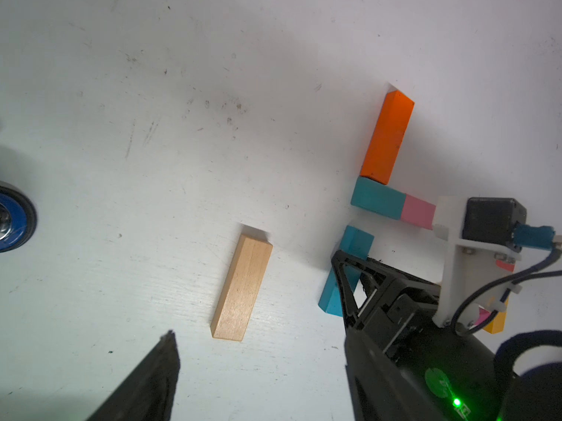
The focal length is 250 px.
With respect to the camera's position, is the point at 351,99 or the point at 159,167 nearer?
the point at 159,167

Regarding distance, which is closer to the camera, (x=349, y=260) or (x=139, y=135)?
(x=139, y=135)

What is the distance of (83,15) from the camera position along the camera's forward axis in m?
0.16

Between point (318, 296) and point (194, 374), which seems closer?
point (194, 374)

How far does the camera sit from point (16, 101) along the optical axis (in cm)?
15.2

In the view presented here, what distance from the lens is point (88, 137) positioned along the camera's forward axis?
171 mm

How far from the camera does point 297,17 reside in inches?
8.64

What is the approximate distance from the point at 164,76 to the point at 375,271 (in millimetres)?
234

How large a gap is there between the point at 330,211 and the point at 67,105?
235 millimetres

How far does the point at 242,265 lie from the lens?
22.0 centimetres

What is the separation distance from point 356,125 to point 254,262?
0.547ft

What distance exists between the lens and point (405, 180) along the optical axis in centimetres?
30.1

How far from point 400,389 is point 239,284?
0.549ft

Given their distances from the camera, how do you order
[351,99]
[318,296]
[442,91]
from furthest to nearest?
1. [442,91]
2. [318,296]
3. [351,99]

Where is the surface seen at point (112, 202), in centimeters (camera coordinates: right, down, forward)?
(-12.9, -0.6, 18.3)

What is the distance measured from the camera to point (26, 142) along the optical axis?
15.7 cm

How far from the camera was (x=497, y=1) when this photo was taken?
0.32 metres

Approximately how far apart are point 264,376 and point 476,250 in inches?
8.66

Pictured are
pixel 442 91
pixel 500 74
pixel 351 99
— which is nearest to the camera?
pixel 351 99

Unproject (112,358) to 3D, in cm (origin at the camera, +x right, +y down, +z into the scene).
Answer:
(-13.9, 11.4, 20.1)

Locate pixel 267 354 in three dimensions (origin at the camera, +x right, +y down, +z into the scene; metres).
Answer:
(-0.014, 0.138, 0.261)

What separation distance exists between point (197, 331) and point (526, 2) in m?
0.56

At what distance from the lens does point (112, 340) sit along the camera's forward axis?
7.81 inches
